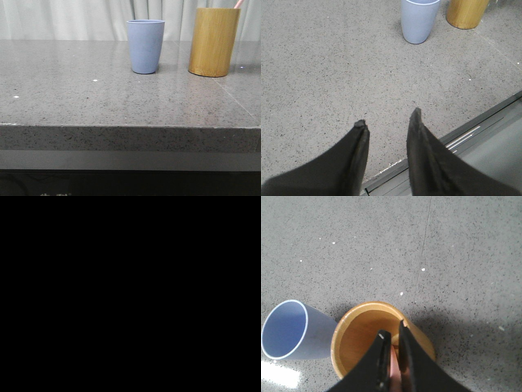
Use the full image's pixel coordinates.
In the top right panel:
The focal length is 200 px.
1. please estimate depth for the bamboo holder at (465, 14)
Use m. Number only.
0.446
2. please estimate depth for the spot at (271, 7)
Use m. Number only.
0.514
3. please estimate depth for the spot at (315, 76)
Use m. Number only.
0.392
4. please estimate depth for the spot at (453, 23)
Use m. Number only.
0.477
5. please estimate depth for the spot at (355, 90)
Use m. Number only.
0.375
